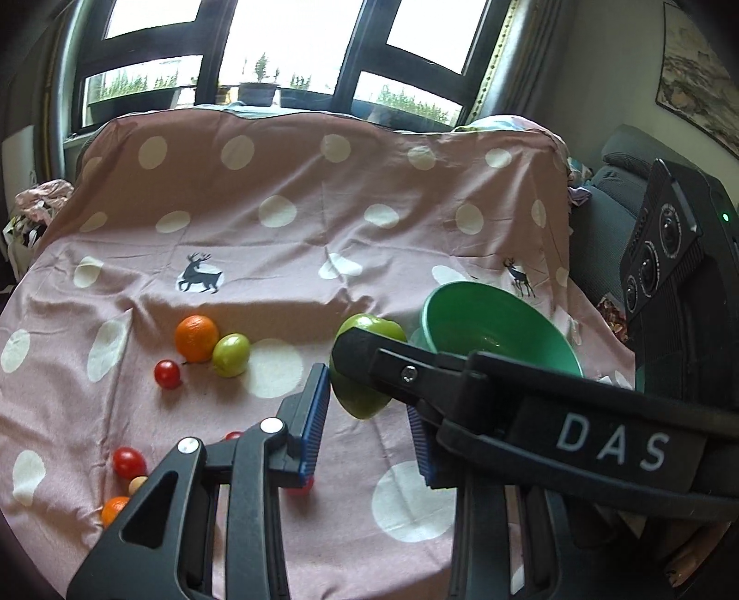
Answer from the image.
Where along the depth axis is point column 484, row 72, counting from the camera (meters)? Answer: 0.945 m
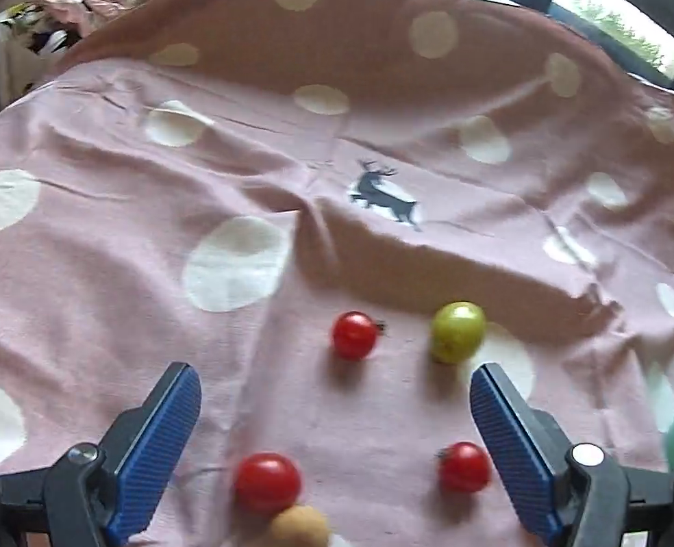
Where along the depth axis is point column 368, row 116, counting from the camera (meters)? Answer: 0.446 m
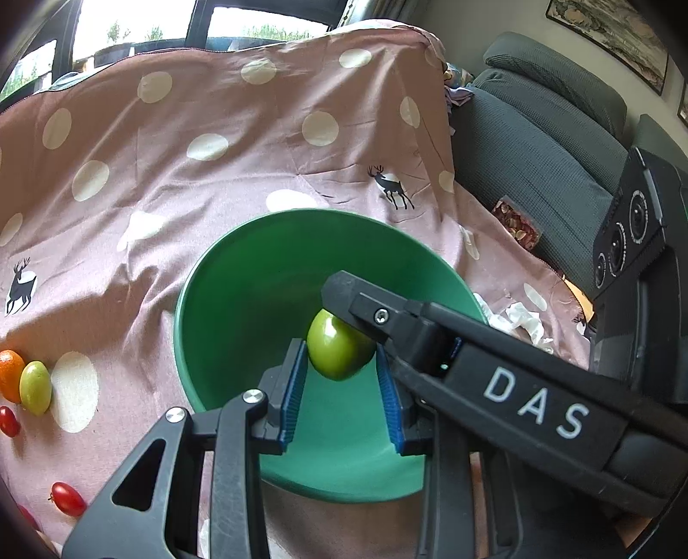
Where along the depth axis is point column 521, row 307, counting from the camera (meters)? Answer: 0.292 m
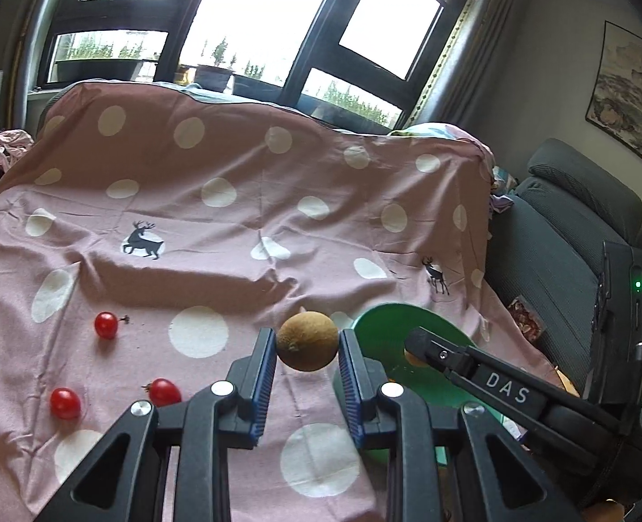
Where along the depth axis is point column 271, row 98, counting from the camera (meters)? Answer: 1.072 m
